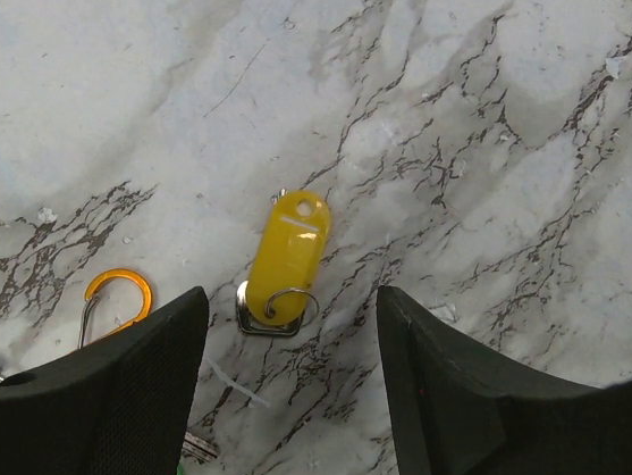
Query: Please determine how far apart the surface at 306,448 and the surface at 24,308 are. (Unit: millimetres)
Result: Approx. 112 millimetres.
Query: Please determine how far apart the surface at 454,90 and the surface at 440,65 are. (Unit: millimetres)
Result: Approx. 11 millimetres.
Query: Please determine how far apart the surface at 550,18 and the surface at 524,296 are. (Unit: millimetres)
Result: Approx. 111 millimetres.
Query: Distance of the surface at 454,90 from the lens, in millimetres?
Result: Approx. 172 millimetres.
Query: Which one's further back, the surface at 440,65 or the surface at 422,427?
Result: The surface at 440,65.
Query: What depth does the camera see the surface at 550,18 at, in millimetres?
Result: Approx. 178 millimetres.
